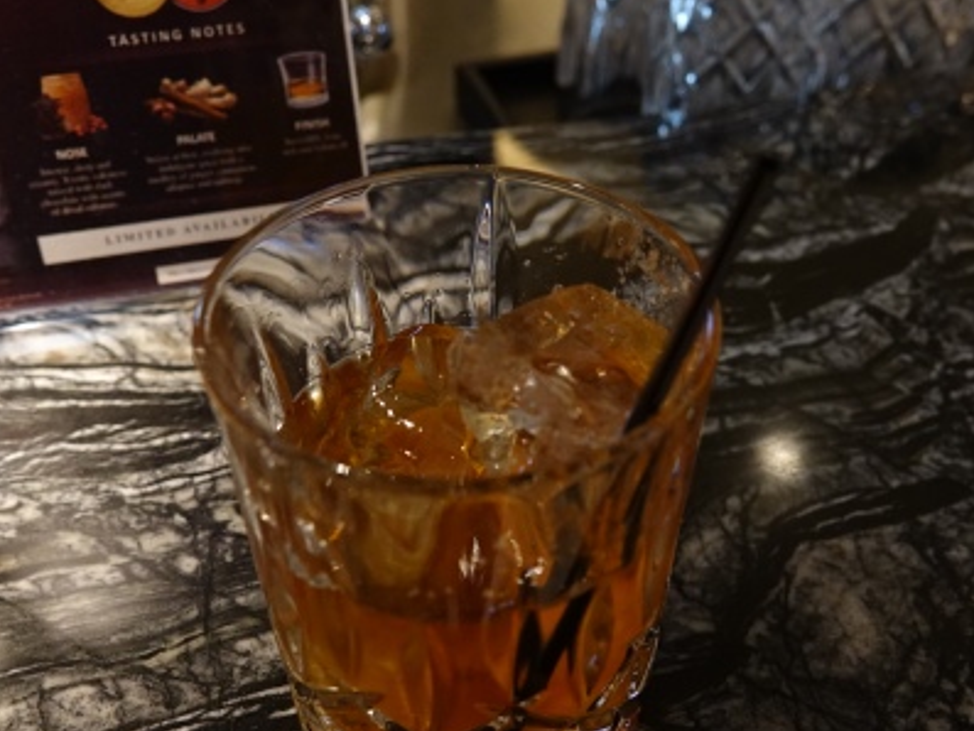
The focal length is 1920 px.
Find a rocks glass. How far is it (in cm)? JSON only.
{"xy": [460, 555], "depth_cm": 30.9}
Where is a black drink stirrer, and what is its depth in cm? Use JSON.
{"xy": [644, 408], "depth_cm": 30.9}
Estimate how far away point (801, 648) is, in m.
0.381
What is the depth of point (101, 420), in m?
0.436
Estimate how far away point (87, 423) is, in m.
0.435
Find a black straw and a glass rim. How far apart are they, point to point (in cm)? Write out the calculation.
Black straw: pixel (705, 290), depth ≈ 31.0 cm
Glass rim: pixel (428, 482), depth ≈ 29.9 cm
Gap across the image ≈ 5.4 cm
Depth gap = 31.0 - 29.9 = 1.1 cm
Straight-line distance = √(gap across the image² + depth gap²) = √(5.4² + 1.1²) = 5.5 cm
